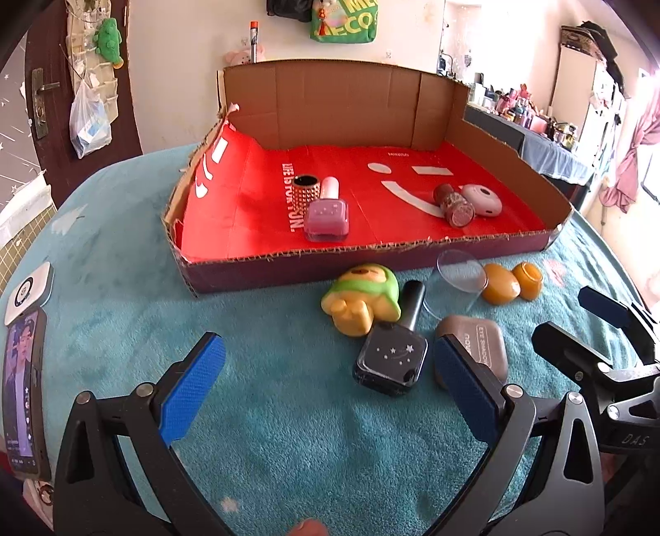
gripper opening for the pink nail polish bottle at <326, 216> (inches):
1.3
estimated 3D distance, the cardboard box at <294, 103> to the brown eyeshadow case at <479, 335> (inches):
13.5
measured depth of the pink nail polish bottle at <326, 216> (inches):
7.7
